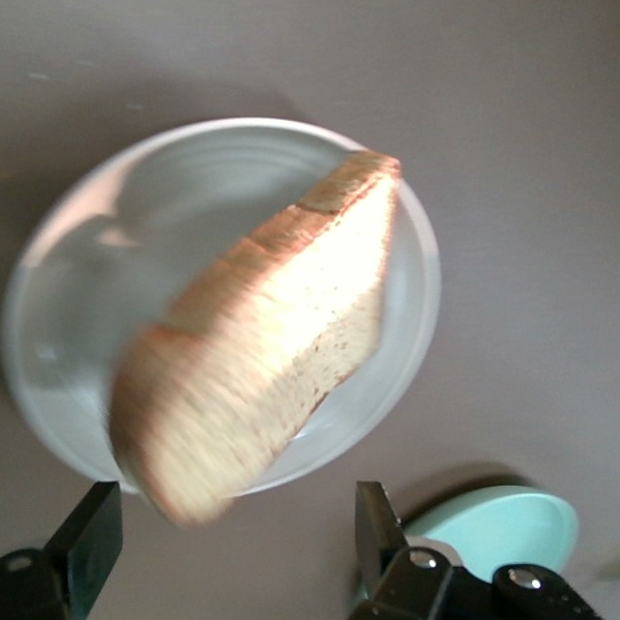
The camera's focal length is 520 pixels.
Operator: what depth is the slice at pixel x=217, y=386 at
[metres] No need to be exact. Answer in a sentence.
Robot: The distance from the camera to the slice at pixel x=217, y=386 is 0.16 metres.
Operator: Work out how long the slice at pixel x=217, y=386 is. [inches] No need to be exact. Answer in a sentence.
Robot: Physically, the slice at pixel x=217, y=386 is about 5 inches in length.
